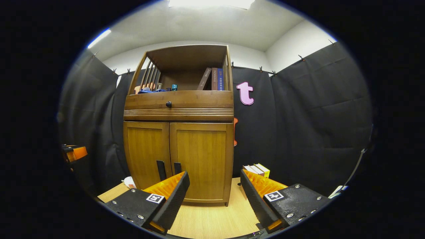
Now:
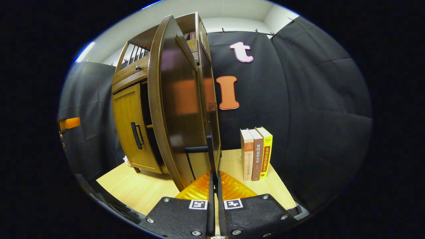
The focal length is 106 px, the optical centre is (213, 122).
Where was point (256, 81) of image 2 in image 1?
[253, 123]
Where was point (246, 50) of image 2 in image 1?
[249, 92]
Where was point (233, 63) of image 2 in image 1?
[237, 105]
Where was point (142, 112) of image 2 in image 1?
[169, 153]
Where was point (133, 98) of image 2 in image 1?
[158, 135]
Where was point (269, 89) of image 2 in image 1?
[262, 130]
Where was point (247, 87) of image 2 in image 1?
[245, 128]
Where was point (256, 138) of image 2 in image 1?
[259, 173]
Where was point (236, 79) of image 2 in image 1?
[237, 121]
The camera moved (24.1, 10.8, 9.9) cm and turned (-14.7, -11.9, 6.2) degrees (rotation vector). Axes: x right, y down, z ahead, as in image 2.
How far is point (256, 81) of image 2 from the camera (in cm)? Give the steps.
Same point in image 1: (253, 123)
Lens distortion: too large to triangulate
Depth by eye ≈ 84.8 cm
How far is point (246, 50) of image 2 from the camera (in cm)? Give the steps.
Same point in image 1: (249, 92)
Lens distortion: too large to triangulate
Depth by eye ≈ 79.5 cm
